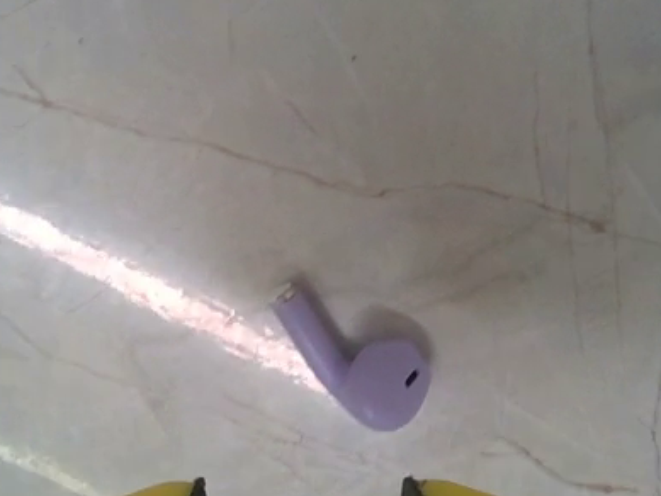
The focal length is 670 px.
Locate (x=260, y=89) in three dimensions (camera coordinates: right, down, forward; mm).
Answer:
(-12, -26, 110)

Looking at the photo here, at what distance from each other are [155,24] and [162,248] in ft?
0.127

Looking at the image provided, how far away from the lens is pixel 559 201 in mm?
113

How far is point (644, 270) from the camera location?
0.379ft

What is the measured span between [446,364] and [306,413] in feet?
0.095

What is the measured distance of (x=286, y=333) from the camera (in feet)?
0.410

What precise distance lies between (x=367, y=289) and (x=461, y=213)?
21mm

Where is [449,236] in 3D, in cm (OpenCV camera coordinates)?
(2.0, -0.2, 11.6)

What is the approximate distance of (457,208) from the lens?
0.374 ft

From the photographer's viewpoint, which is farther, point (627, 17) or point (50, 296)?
point (50, 296)

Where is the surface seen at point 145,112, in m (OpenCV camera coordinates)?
(-0.032, -0.023, 0.112)

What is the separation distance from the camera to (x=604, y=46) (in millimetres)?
104

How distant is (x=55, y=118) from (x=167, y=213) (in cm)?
2.5

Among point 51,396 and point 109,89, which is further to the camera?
point 51,396

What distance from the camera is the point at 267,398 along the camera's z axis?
0.426 feet

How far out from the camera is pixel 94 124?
0.373 ft

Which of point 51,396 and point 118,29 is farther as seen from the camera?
point 51,396

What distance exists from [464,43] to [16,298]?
0.310ft

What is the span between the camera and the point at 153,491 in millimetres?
83

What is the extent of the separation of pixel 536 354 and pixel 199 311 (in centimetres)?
6.2

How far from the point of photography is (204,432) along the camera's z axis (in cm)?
13.4
